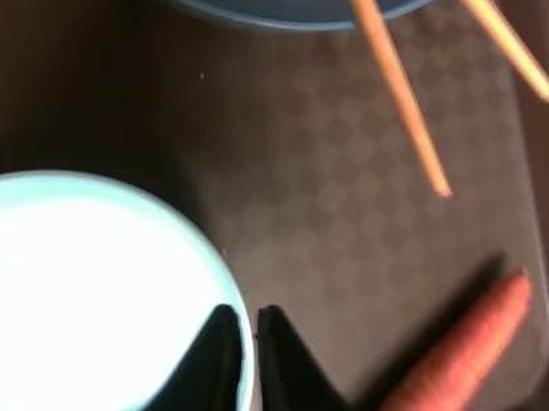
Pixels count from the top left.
Gripper needs to face the brown tray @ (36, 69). What's the shift across and up/down? Round it. Answer in a sentence. Depth aside, aligning with the brown tray needs a move of 8 cm left and 4 cm up.
Estimate the sideways and vertical offset of the carrot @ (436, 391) from the gripper's line of sight. Round it. Answer in a sentence. You point straight at the carrot after moving 8 cm right and 9 cm down.
Tool tip moves 14 cm along its heading. Still short of the brown tray afterwards? no
Suppose you drive the end effector forward by 4 cm. Would you still come up short of the carrot? yes
